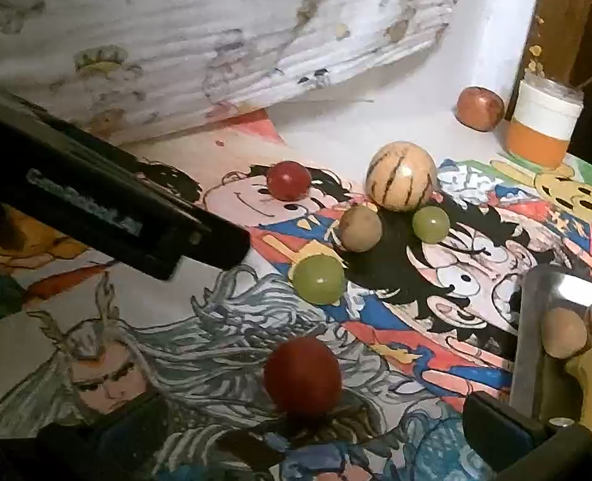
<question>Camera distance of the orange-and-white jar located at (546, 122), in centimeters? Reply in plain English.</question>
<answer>From the viewpoint of this photo, the orange-and-white jar located at (546, 122) is 47.3 centimeters away.</answer>
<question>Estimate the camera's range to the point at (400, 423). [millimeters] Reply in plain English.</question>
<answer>The point at (400, 423) has a depth from the camera of 174 millimeters.</answer>
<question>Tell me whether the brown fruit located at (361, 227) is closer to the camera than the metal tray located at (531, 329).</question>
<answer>No.</answer>
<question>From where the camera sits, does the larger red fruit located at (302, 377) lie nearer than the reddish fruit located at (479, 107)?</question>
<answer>Yes.</answer>
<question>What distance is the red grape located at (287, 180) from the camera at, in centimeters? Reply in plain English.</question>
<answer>The red grape located at (287, 180) lies at roughly 31.7 centimeters from the camera.</answer>
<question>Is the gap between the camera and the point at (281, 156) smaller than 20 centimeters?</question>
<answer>No.</answer>
